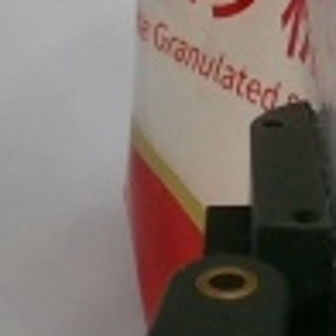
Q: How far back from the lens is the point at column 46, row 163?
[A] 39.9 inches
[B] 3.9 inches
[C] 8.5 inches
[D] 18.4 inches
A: [C]
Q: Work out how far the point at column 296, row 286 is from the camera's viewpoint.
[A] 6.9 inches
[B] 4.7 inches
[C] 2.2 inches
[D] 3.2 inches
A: [D]
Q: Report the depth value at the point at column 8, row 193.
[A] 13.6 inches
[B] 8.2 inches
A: [B]
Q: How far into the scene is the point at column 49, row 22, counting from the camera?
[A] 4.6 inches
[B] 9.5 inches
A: [B]
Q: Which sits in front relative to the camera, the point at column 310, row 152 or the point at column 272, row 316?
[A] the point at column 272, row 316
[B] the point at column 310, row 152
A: [A]
